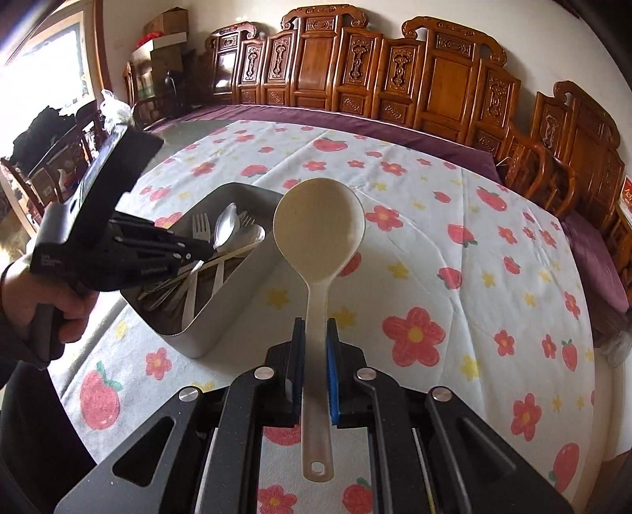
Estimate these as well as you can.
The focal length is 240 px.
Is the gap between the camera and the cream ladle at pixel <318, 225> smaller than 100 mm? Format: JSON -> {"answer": false}
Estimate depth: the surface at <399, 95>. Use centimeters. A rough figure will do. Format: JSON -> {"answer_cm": 91}
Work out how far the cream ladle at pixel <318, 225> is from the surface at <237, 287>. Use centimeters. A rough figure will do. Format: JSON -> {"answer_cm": 12}
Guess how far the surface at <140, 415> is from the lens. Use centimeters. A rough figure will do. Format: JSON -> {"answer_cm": 16}
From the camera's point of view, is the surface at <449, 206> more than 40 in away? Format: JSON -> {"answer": false}
